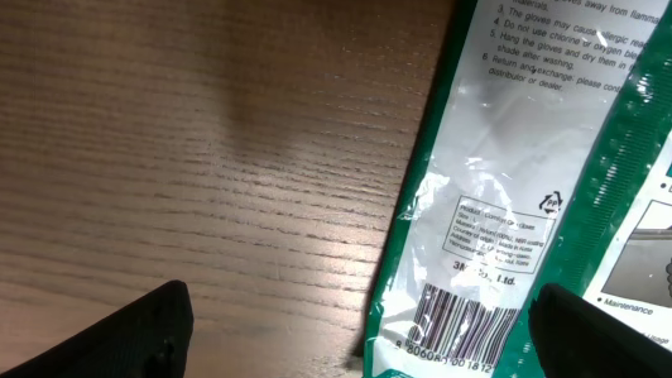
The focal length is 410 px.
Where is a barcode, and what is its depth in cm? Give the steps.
Location: (461, 330)
Opposite edges: (416, 314), (505, 340)
Size in pixels = √((505 − 416)² + (340 − 314)²) = 93 px
True size ≈ 3.5 cm
Depth = focal length × true size / size in pixels = 410 × 3.5 / 93 = 15.4 cm
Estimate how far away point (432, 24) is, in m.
0.130
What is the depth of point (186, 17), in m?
0.127
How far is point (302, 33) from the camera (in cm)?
12.9
